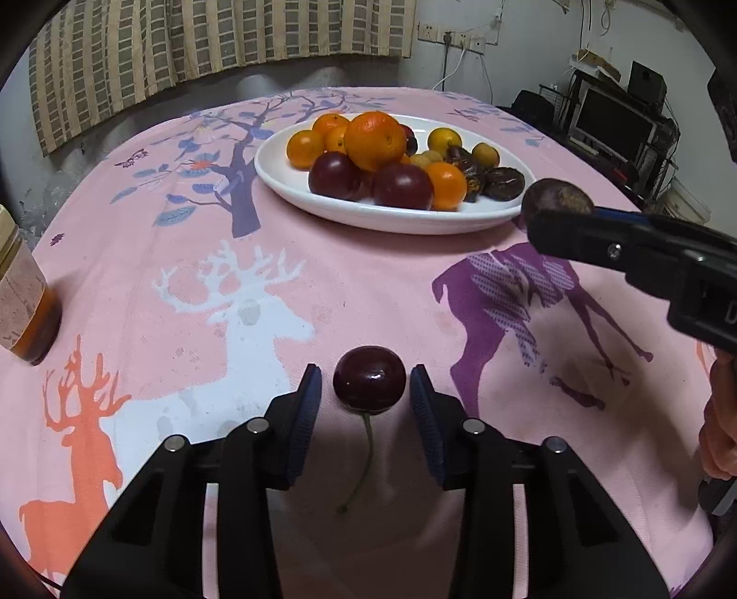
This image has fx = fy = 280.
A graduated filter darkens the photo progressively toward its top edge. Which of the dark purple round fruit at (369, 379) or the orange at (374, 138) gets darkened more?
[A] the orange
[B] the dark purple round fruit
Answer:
[A] the orange
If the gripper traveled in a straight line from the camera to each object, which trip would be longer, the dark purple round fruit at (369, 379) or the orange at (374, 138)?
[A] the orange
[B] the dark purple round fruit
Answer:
[A] the orange
